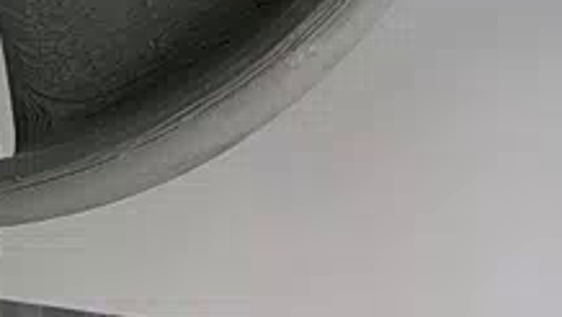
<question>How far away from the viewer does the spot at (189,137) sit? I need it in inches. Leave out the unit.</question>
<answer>4.5</answer>
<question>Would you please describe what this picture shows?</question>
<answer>It is a blurry close-up of part of a dark gray curved object with a lighter rim, against a plain pale gray surface.</answer>
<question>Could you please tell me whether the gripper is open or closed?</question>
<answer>I can't tell, because no gripper can be clearly made out in this picture.</answer>
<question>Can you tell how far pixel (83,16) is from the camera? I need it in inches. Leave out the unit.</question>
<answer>5.5</answer>
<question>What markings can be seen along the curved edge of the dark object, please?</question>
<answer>Thin lines following the curve</answer>
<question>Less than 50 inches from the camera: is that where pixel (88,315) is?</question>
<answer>Yes.</answer>
